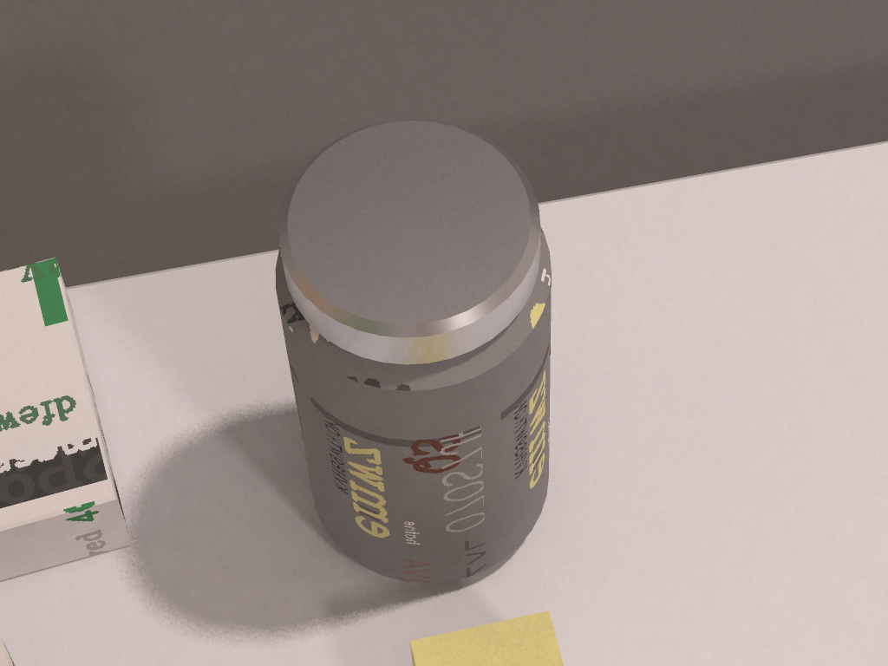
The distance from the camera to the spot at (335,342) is 499 millimeters.
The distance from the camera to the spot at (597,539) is 596 millimeters.
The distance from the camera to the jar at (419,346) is 491 millimeters.
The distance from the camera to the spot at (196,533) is 601 millimeters.
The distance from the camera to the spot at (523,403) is 530 millimeters.
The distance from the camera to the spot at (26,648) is 586 millimeters.
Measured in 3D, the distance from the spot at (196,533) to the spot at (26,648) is 51 millimeters.
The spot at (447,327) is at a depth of 487 millimeters.
